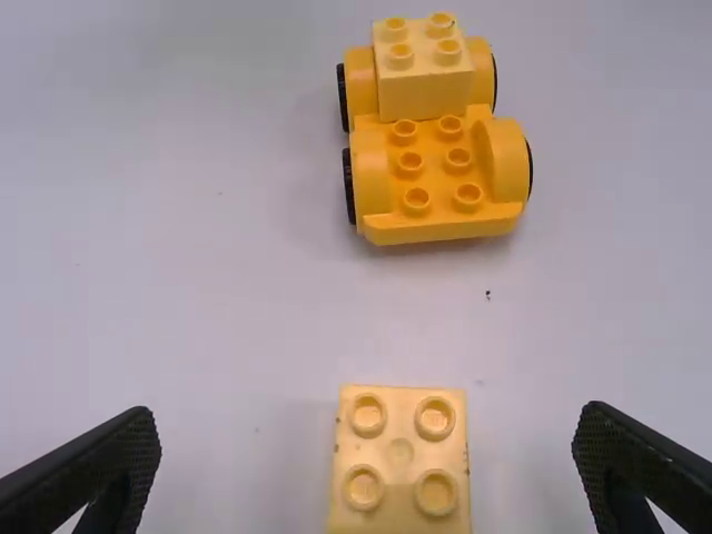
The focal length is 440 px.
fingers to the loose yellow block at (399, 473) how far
I'd put it at 1.4 centimetres.
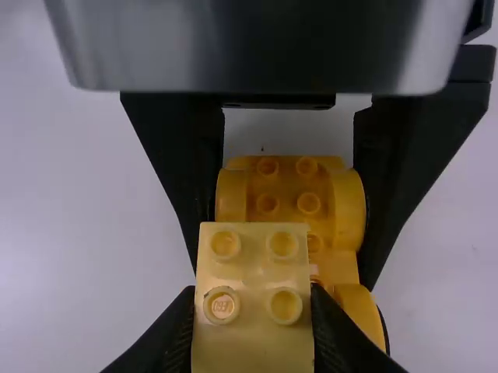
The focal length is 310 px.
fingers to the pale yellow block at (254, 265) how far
I'd put it at 1.6 centimetres.
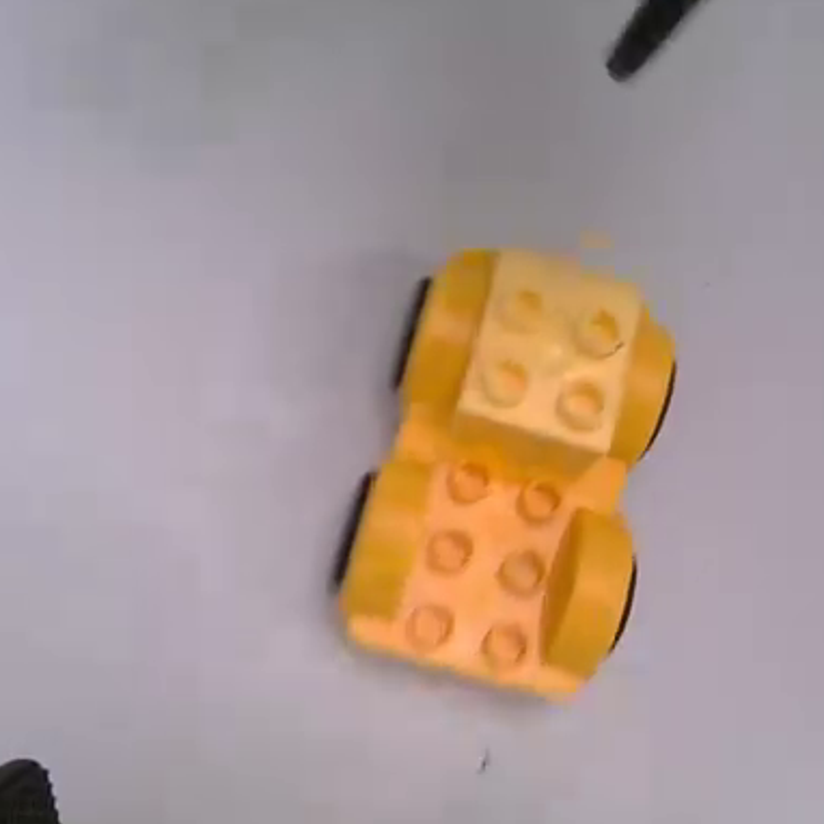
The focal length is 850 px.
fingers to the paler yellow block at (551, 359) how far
I'd put it at 9.4 centimetres.
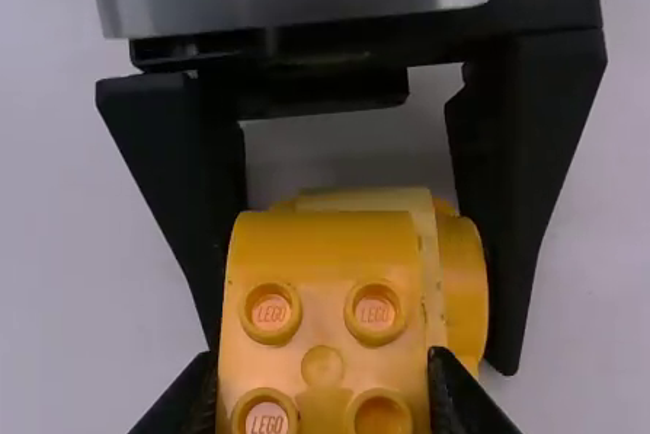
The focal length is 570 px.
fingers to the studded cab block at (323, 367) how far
I'd put it at 1.1 centimetres.
